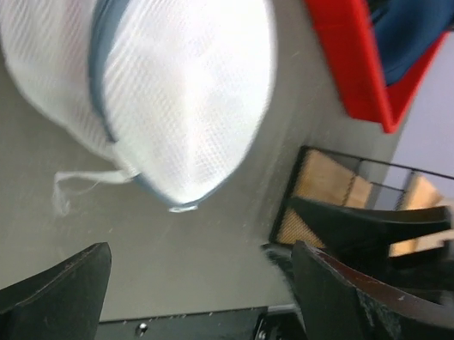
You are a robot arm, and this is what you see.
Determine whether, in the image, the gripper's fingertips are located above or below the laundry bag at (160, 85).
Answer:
Below
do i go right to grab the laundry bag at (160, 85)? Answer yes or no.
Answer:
No
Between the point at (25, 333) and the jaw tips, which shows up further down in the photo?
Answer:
The point at (25, 333)
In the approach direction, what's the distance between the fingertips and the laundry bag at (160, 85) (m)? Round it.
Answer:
0.09 metres
